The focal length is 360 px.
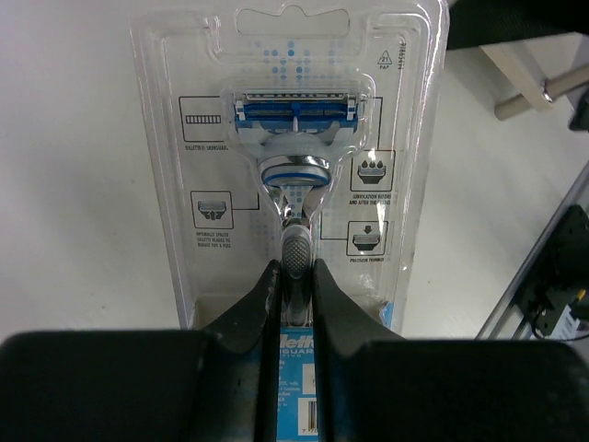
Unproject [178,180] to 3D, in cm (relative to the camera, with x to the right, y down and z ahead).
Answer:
(-4.5, -1.6, 13.4)

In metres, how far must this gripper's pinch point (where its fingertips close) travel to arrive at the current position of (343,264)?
0.020

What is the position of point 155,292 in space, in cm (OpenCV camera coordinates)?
(-11.2, 5.5, 28.1)

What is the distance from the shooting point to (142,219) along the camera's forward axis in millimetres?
284

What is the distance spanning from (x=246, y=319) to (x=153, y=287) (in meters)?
0.222

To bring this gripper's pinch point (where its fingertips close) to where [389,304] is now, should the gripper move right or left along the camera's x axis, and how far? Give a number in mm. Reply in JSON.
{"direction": "right", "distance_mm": 41}

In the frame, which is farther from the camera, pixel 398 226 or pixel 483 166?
pixel 483 166

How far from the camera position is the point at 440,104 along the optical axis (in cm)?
44.2

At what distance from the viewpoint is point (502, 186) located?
470 millimetres

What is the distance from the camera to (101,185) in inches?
10.86

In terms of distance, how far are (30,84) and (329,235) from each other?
0.267 meters

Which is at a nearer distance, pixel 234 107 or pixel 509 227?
pixel 234 107

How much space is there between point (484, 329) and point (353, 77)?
401mm

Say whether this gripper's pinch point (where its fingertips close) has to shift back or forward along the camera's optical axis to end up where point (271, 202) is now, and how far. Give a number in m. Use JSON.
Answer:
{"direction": "back", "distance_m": 0.021}

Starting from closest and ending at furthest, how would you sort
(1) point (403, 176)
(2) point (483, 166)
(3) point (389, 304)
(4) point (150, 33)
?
(4) point (150, 33) < (1) point (403, 176) < (3) point (389, 304) < (2) point (483, 166)

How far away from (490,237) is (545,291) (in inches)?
4.15

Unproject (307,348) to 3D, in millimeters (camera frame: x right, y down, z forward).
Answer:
(3, 52, 148)

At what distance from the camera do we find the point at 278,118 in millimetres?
119

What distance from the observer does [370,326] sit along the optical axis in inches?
3.17

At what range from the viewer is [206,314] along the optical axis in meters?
0.157

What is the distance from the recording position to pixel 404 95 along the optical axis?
12.3 centimetres

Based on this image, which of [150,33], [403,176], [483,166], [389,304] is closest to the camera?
[150,33]

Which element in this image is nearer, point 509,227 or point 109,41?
point 109,41

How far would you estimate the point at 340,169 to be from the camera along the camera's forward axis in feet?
0.430

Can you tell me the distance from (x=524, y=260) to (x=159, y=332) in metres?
0.532

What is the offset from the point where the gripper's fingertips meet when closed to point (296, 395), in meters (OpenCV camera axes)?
(0.000, 0.056, 0.006)

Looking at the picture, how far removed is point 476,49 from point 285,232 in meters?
0.497
